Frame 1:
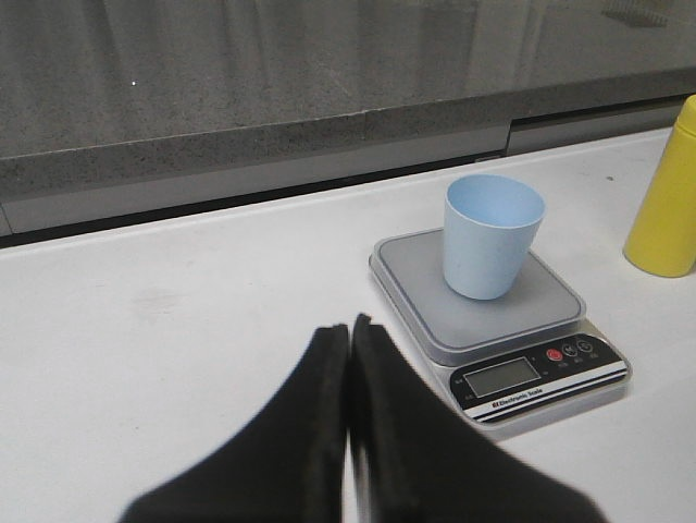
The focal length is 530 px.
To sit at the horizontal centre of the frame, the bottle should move left.
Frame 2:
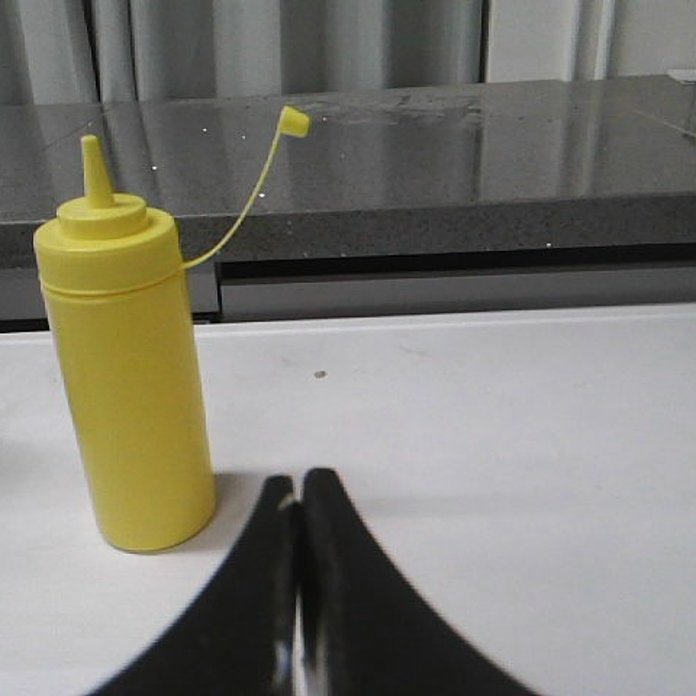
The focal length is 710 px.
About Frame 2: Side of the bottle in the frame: left.
